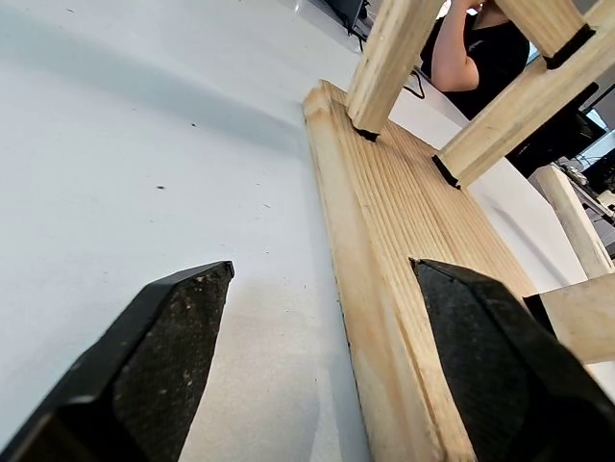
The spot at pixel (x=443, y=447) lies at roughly 9.1 cm from the camera.
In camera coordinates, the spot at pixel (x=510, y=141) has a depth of 25.6 cm.
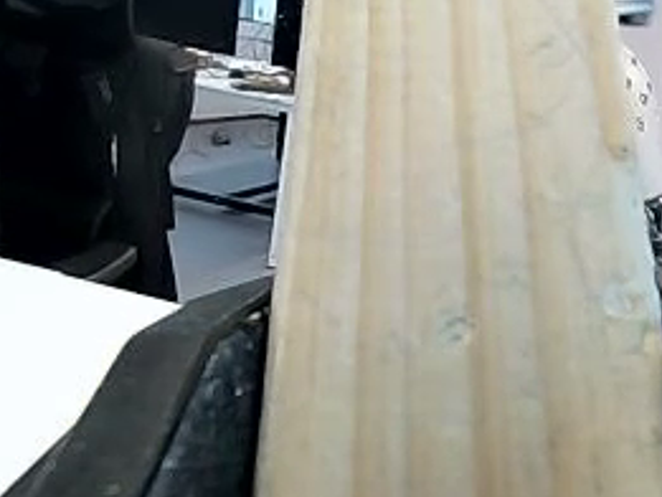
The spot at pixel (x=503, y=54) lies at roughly 8.3 cm from the camera.
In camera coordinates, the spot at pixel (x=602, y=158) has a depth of 7.5 cm.
